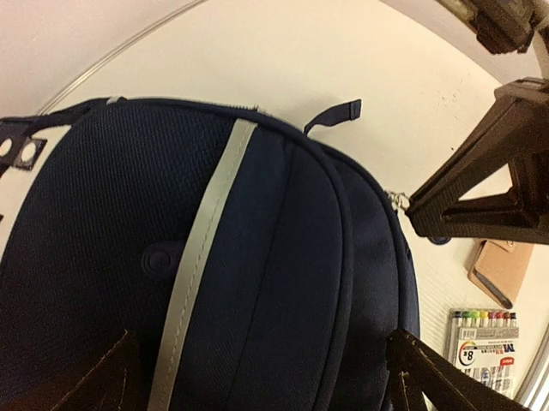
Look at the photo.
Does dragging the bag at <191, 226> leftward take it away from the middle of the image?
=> Yes.
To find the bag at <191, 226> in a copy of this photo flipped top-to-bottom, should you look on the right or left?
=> Left.
